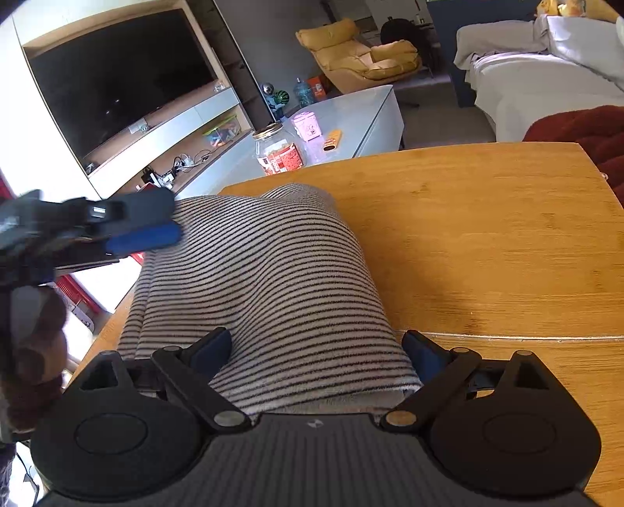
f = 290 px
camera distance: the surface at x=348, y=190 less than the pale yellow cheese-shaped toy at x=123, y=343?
I don't see any pale yellow cheese-shaped toy in this image.
Where in the image can you see the wooden table?
x=488, y=234
distance camera the surface at x=240, y=254
Give it in centimetres.
About 15.9 cm
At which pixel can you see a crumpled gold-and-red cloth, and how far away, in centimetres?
I can't answer that: there isn't a crumpled gold-and-red cloth in the photo.
